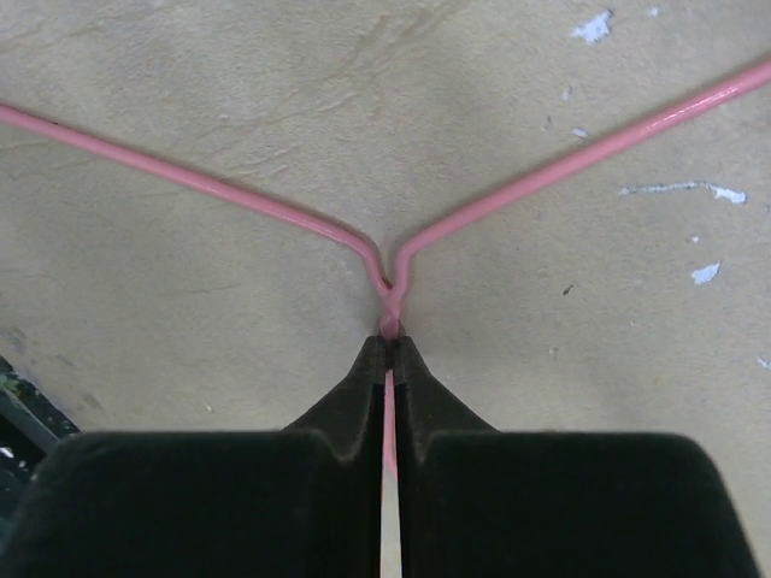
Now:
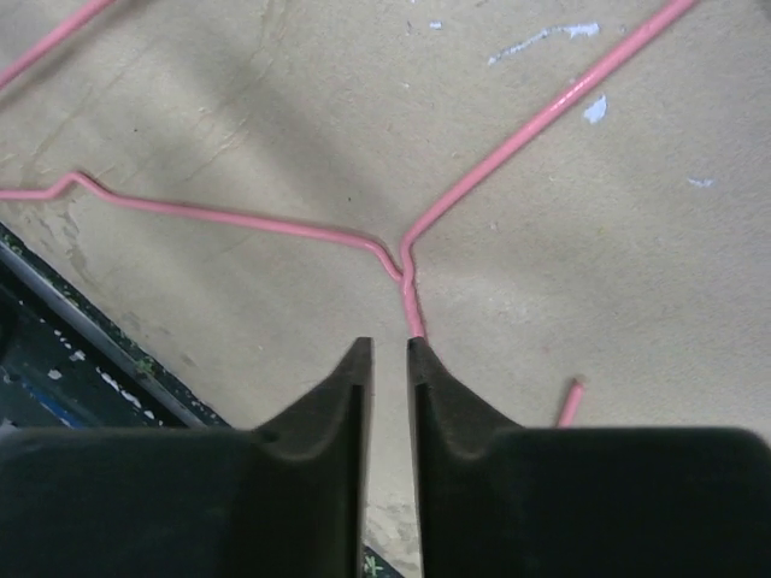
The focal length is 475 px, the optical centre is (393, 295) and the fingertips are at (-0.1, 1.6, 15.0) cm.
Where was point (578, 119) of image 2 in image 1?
[685, 277]
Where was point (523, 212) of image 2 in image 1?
[589, 346]
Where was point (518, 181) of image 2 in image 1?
[597, 316]
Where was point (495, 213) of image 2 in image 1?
[559, 340]
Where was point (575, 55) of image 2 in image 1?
[710, 217]
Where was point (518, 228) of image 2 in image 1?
[577, 360]
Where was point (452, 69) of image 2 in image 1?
[577, 184]
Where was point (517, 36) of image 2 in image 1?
[661, 177]
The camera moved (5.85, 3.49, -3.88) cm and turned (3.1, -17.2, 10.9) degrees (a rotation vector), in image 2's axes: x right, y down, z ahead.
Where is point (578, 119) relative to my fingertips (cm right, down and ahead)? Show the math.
Same point in image 1: (685, 277)
Lens distortion: small
Without the rotation = (685, 277) rotated by (-3.1, 17.2, -10.9) degrees = (922, 215)
Disparity in x = 922 - 578 = 344 px
Pixels from centre = 922 - 393 = 529 px
Depth = (focal length * move right - pixels from centre * move ahead) / disparity = (475 * 5.85 - 529 * (-3.88)) / 344 = (2778.75 - (-2052.52)) / 344 = 4831.27 / 344 = 14.0 cm
Right of the camera = (x - centre x) * depth / focal length = (578 - 393) * 14.0 / 475 = 5.5 cm
Down from the camera = (y - centre y) * depth / focal length = (119 - 295) * 14.0 / 475 = -5.2 cm
Offset = (right, down, depth) - fingertips = (5.5, -5.2, 14.0) - (-0.1, 1.6, 15.0) = (5.6, -6.8, -1.0) cm
Between the fingers? no
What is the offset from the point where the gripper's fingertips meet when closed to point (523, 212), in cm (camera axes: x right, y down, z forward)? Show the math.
Same point in image 1: (589, 346)
Lens distortion: small
Without the rotation = (589, 346) rotated by (-3.1, 17.2, -10.9) degrees = (798, 324)
Disparity in x = 798 - 523 = 275 px
Pixels from centre = 798 - 393 = 405 px
Depth = (focal length * move right - pixels from centre * move ahead) / disparity = (475 * 5.85 - 405 * (-3.88)) / 275 = (2778.75 - (-1571.4)) / 275 = 4350.15 / 275 = 15.8 cm
Right of the camera = (x - centre x) * depth / focal length = (523 - 393) * 15.8 / 475 = 4.3 cm
Down from the camera = (y - centre y) * depth / focal length = (212 - 295) * 15.8 / 475 = -2.8 cm
Offset = (right, down, depth) - fingertips = (4.3, -2.8, 15.8) - (-0.1, 1.6, 15.0) = (4.4, -4.4, 0.8) cm
Between the fingers? no
